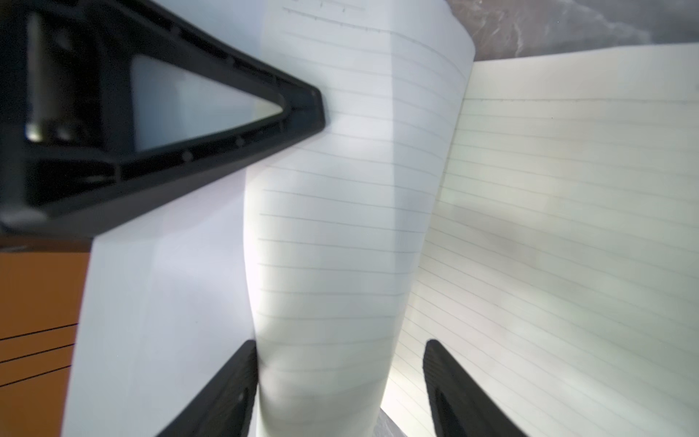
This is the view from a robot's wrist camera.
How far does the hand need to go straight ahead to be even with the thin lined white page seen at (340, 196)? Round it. Close to 1 in.
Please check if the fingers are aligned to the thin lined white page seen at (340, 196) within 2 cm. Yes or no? No.
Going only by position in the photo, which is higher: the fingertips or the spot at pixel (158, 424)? In the photo, the fingertips appear higher than the spot at pixel (158, 424).
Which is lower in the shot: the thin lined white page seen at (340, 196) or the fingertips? The fingertips are lower in the shot.
